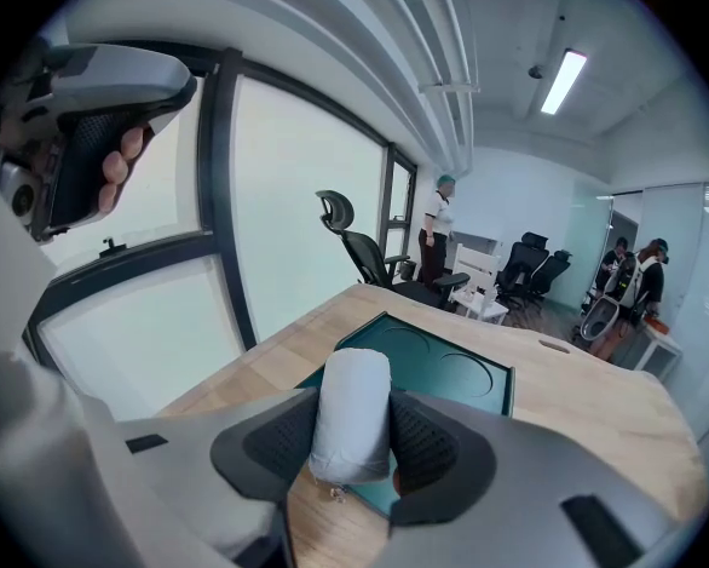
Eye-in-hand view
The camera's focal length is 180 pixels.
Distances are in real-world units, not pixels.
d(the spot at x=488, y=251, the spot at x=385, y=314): 345.6 centimeters
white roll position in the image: x=351, y=395
